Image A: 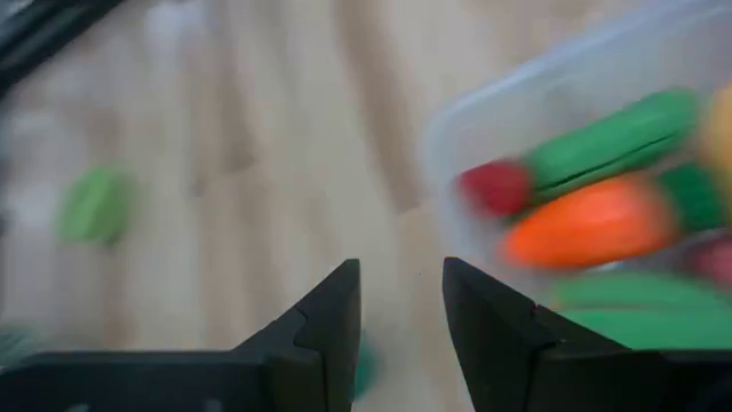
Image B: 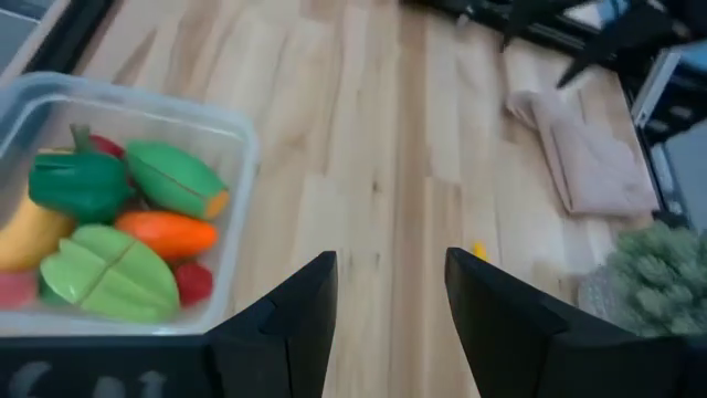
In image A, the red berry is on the right.
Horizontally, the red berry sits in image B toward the left.
